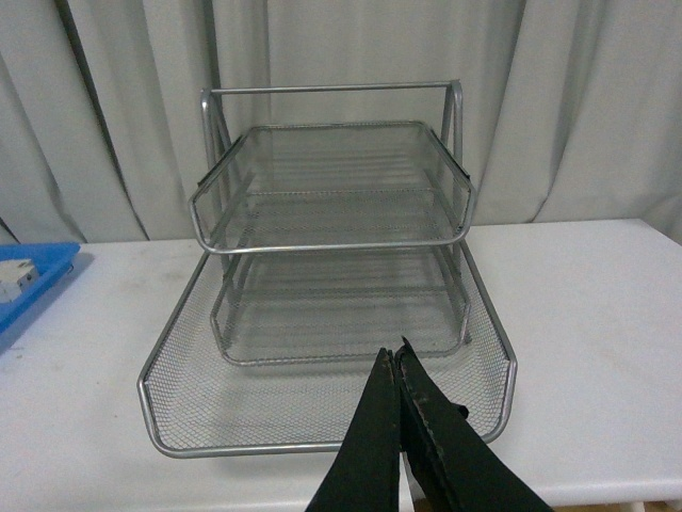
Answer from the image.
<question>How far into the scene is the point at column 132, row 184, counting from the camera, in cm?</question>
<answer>approx. 66.9 cm</answer>
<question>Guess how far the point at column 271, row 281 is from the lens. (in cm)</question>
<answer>approx. 61.4 cm</answer>
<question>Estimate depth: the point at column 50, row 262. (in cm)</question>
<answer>approx. 64.6 cm</answer>
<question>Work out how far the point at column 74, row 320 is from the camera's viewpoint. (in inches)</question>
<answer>approx. 22.0 in</answer>
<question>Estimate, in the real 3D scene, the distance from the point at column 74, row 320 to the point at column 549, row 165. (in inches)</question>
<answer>approx. 28.8 in</answer>
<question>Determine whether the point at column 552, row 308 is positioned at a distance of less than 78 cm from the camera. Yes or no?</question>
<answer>yes</answer>
